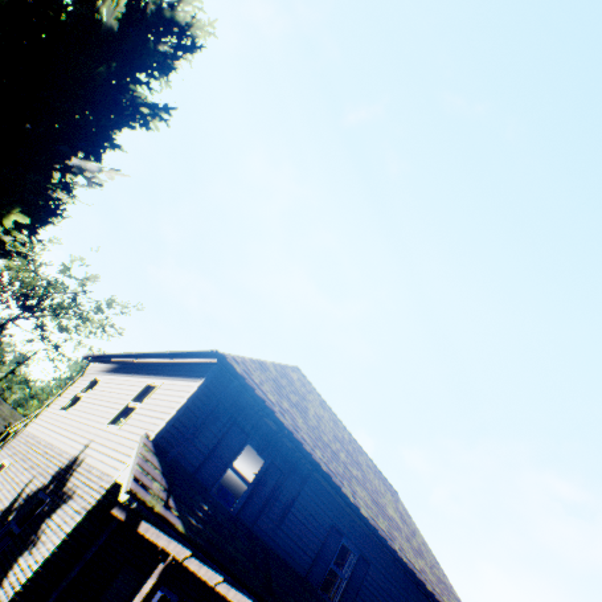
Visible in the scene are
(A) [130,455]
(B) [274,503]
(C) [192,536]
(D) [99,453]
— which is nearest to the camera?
(C) [192,536]

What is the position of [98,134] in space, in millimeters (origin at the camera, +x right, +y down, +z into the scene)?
(-2551, -2151, 5647)

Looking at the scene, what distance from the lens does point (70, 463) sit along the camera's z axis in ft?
39.3

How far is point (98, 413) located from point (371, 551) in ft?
32.3

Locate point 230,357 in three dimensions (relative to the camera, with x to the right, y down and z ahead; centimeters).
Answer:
(-179, 149, 1173)

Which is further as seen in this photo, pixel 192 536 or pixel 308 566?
pixel 308 566

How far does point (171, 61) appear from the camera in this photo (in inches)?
288

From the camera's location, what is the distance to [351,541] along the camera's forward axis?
46.0 ft

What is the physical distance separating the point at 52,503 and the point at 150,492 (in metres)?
3.14

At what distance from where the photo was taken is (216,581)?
7.42m

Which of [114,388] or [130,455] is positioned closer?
[130,455]

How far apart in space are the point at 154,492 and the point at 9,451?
9504 mm

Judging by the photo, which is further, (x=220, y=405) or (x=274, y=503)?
(x=274, y=503)

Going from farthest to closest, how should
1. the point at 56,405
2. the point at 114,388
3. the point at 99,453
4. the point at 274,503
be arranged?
the point at 56,405
the point at 114,388
the point at 274,503
the point at 99,453

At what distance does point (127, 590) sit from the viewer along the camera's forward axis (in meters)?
9.78

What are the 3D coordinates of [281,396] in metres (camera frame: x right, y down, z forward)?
(-0.54, 3.02, 13.95)

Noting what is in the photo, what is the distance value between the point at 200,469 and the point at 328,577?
818cm

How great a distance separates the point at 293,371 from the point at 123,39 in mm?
14008

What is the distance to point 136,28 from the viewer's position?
268 inches

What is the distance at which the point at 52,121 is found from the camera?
17.4 ft

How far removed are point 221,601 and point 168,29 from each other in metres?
9.63

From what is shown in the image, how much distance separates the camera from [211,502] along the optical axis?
35.9ft

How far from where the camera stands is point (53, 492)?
36.6 feet
